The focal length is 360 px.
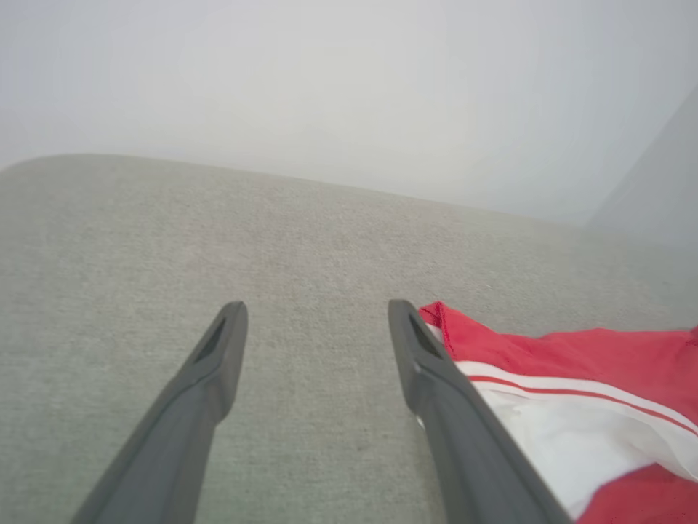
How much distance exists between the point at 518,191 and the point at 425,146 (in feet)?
0.755

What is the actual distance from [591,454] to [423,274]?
0.163 metres

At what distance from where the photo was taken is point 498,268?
1.143 feet

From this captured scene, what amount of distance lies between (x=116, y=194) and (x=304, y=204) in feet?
0.577

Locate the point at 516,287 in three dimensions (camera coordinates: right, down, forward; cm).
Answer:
(15.0, 2.2, 33.1)

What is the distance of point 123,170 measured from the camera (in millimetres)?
339

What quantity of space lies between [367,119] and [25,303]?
1.661 feet

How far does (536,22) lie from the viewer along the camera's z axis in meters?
0.502

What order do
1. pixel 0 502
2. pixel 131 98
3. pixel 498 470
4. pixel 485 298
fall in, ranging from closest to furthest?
pixel 498 470
pixel 0 502
pixel 485 298
pixel 131 98

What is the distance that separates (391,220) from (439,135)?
315 millimetres

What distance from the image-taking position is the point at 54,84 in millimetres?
456

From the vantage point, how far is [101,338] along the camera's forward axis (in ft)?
0.644

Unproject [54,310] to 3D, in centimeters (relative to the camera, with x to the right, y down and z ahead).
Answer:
(-18.2, 3.0, 20.2)

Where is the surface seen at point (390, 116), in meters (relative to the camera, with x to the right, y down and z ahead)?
(0.065, -0.238, 0.573)

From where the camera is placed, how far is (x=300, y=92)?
525 millimetres

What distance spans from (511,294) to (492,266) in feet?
0.122

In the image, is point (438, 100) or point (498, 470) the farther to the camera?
point (438, 100)

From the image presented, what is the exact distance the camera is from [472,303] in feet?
0.974

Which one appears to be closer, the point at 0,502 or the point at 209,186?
the point at 0,502

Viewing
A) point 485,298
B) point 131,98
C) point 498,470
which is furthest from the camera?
point 131,98

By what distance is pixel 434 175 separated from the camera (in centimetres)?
66.2

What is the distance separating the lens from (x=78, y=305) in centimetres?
20.9
